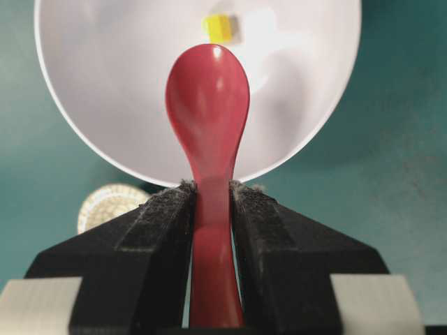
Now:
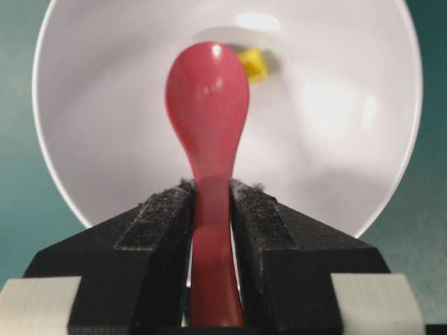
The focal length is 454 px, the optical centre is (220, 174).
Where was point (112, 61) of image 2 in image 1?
out of view
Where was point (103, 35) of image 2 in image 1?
out of view
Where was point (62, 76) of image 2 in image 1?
out of view
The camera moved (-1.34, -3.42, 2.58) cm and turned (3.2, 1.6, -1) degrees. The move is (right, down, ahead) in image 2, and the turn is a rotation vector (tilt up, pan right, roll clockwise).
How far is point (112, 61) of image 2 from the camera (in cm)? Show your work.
In image 1: out of view, so can't triangulate
Estimated depth ≈ 21.0 cm
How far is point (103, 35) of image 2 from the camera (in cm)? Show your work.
In image 1: out of view, so can't triangulate
Estimated depth ≈ 19.9 cm
